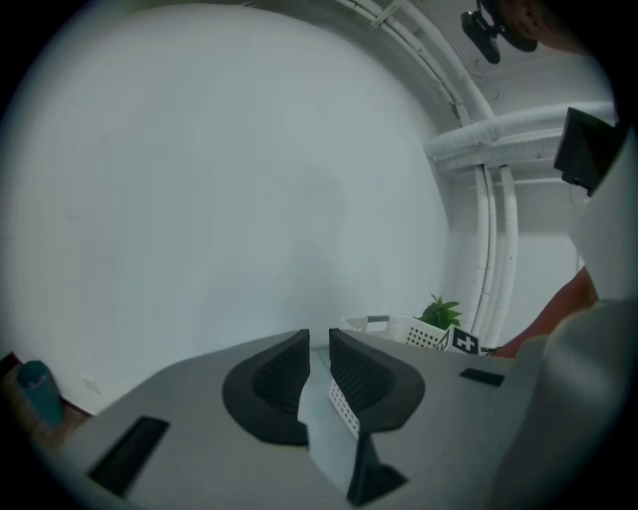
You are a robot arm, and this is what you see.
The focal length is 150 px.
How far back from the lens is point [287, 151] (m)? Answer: 0.431
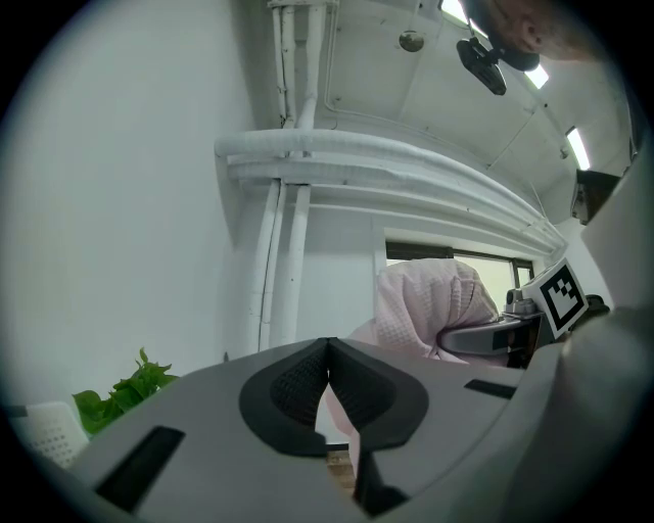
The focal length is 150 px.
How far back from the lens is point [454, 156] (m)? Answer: 1.495
